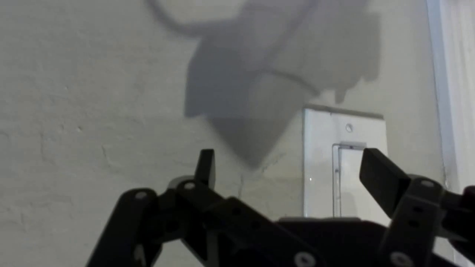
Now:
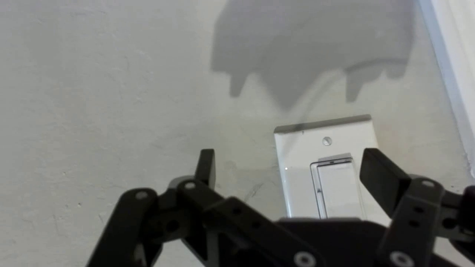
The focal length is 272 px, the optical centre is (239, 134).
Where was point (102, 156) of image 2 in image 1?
[119, 82]
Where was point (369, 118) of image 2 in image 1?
[382, 117]
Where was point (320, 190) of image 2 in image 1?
[337, 170]
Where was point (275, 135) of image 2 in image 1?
[305, 110]
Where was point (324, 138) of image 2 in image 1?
[347, 124]
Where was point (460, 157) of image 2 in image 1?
[440, 167]
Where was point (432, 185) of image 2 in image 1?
on the gripper
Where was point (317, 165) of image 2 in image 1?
[338, 147]
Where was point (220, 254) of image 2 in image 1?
on the gripper
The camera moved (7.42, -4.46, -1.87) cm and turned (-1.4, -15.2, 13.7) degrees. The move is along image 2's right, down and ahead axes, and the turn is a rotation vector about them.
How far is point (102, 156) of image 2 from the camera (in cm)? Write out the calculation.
Same point in image 1: (119, 82)
Lens distortion: small
Corrected for the turn = (119, 82) rotated by (1.4, 15.2, -13.7) degrees = (188, 99)
Parallax in x = 188 - 102 = 86 px
Pixels from centre = 188 - 239 = -51 px
Depth = (focal length * move right - pixels from centre * move ahead) / parallax = (272 * 7.42 - (-51) * (-1.87)) / 86 = (2018.24 - 95.37) / 86 = 1922.87 / 86 = 22.4 cm
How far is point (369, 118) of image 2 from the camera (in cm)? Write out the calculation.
Same point in image 1: (382, 117)
Lens distortion: small
Corrected for the turn = (382, 117) rotated by (1.4, 15.2, -13.7) degrees = (480, 56)
Parallax in x = 480 - 369 = 111 px
Pixels from centre = 480 - 239 = 241 px
Depth = (focal length * move right - pixels from centre * move ahead) / parallax = (272 * 7.42 - 241 * (-1.87)) / 111 = (2018.24 - (-450.67)) / 111 = 2468.91 / 111 = 22.2 cm
